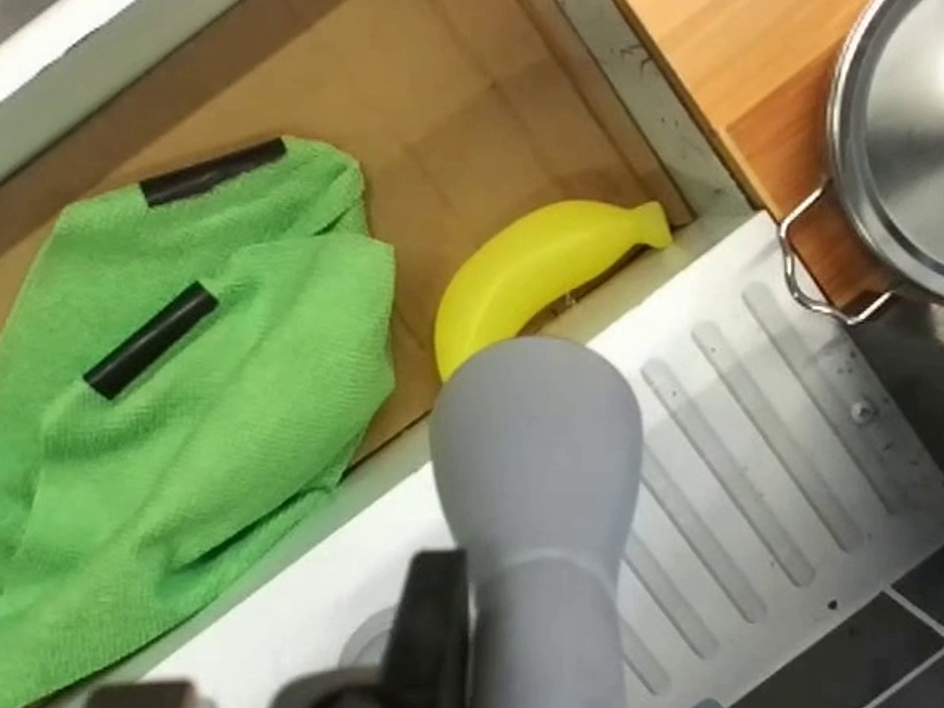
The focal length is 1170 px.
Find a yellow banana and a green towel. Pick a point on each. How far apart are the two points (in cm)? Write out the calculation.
Yellow banana: at (573, 236), depth ≈ 39.8 cm
Green towel: at (98, 507), depth ≈ 40.2 cm
Difference across the image ≈ 18.7 cm
Depth difference = 40.2 - 39.8 = 0.4 cm
Straight-line distance = sqrt(difference across the image^2 + depth difference^2) = sqrt(18.7^2 + 0.4^2) = 18.7 cm
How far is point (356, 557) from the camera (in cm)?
34.2
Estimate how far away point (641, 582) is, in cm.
35.5
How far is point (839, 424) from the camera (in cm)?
35.0
